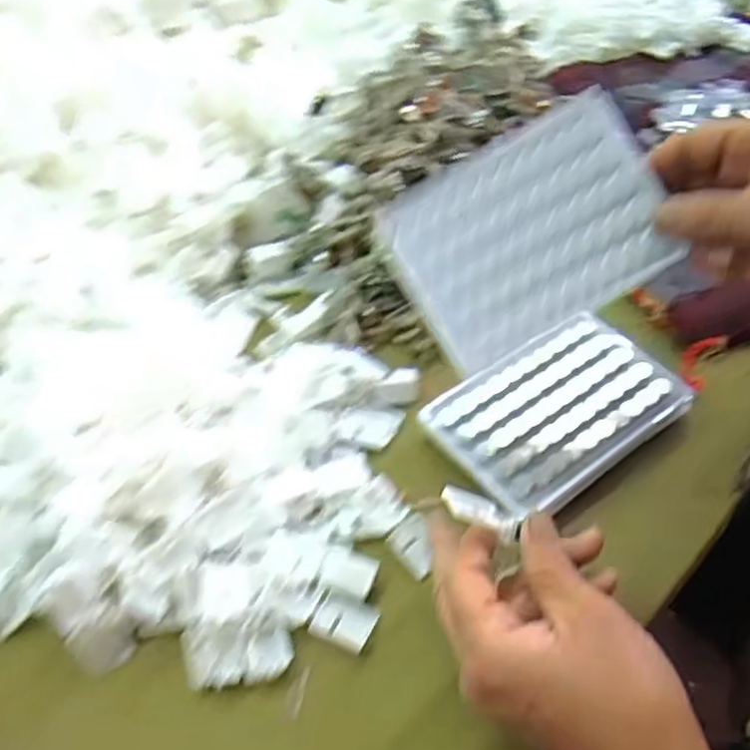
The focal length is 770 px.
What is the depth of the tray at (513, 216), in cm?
38.0
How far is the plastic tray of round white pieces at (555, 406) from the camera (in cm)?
44.3
